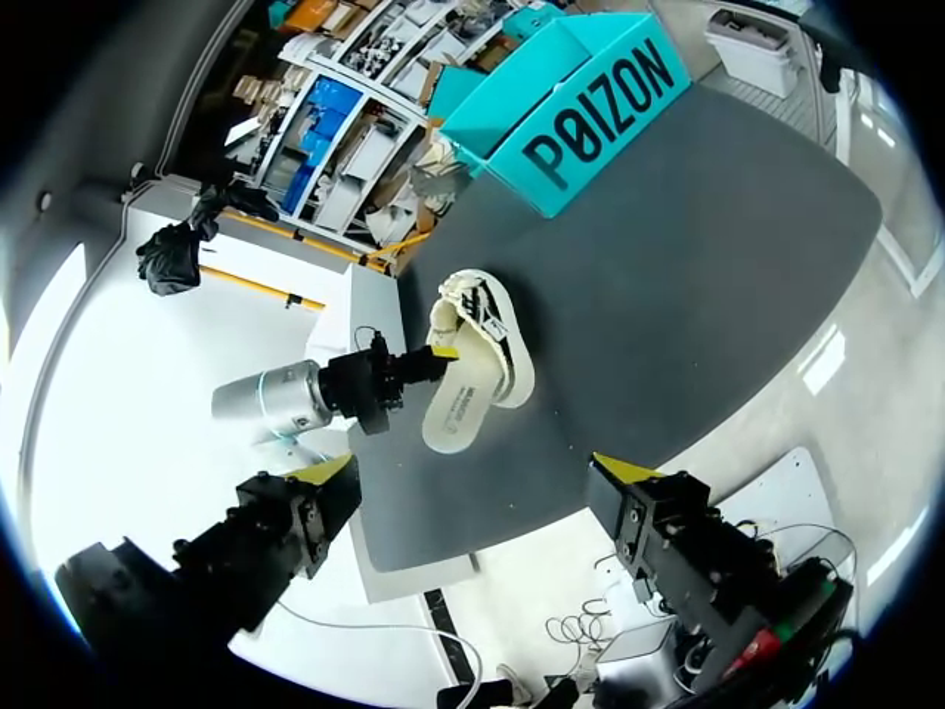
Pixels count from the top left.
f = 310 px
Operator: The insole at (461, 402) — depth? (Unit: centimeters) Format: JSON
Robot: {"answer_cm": 38.2}
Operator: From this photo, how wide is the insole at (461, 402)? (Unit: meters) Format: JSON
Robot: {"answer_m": 0.070}
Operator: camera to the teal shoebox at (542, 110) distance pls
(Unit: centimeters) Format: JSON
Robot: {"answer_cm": 31.0}
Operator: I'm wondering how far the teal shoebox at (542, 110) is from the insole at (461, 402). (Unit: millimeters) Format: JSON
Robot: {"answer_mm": 400}
